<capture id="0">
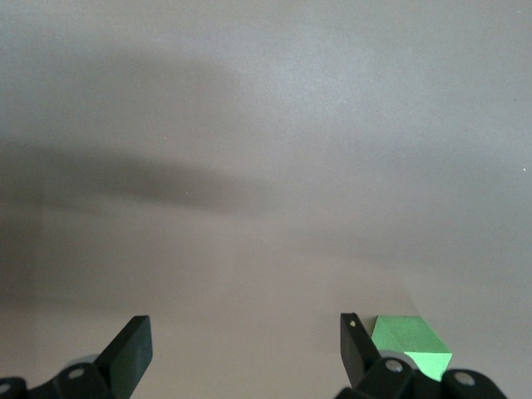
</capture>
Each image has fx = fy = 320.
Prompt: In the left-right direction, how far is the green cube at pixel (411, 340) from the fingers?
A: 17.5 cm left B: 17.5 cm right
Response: B

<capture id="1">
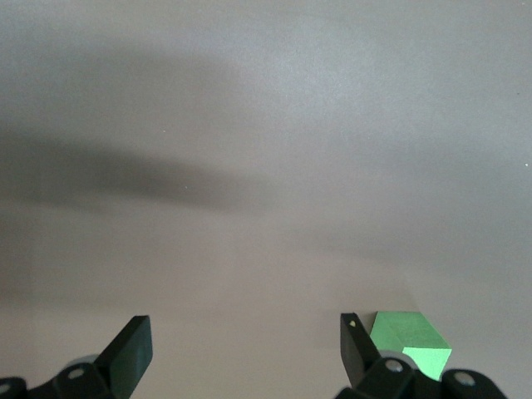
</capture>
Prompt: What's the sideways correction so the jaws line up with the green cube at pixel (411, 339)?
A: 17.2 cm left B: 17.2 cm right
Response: B

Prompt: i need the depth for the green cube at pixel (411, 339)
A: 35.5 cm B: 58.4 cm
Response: A

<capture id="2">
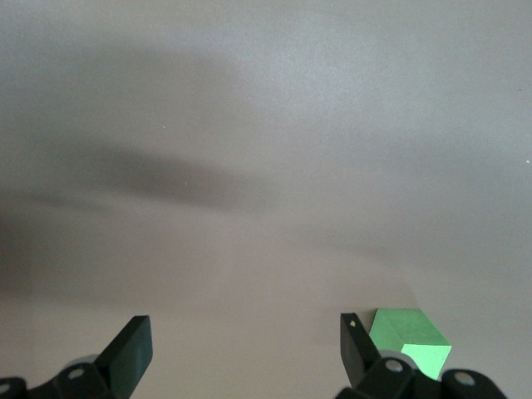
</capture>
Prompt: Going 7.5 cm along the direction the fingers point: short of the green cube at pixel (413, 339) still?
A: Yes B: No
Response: A

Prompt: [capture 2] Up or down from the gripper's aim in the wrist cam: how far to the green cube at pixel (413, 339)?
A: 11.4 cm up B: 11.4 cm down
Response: B

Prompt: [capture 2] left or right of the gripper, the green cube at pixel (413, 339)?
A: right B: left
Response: A

